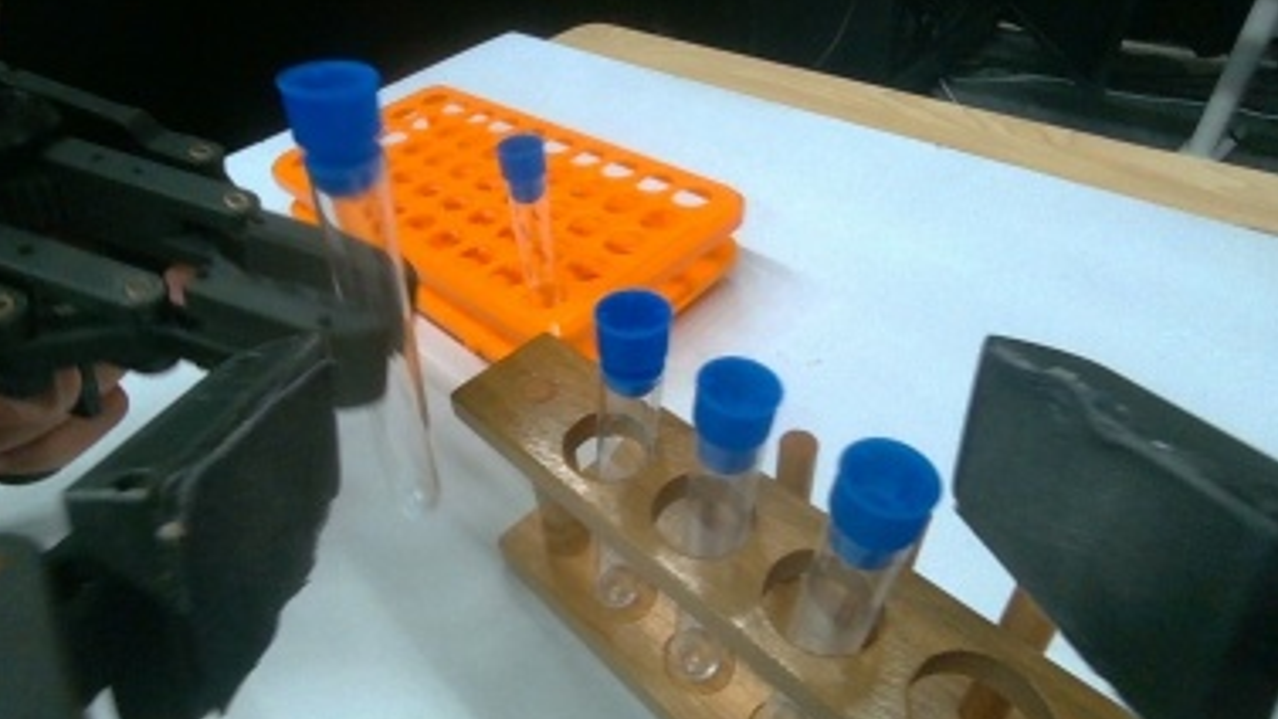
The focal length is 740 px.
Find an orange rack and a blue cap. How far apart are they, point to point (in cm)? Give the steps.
Orange rack: pixel (645, 218), depth ≈ 32.6 cm
Blue cap: pixel (889, 483), depth ≈ 12.1 cm
Difference across the image ≈ 7.7 cm
Depth difference = 32.6 - 12.1 = 20.5 cm
Distance = sqrt(difference across the image^2 + depth difference^2) = sqrt(7.7^2 + 20.5^2) = 21.9 cm
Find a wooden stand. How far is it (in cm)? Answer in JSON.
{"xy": [889, 693], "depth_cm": 12.8}
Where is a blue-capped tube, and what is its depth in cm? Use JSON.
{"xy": [327, 86], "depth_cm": 12.4}
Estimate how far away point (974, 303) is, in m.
0.324
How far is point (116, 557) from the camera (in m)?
0.058
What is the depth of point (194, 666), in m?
0.061
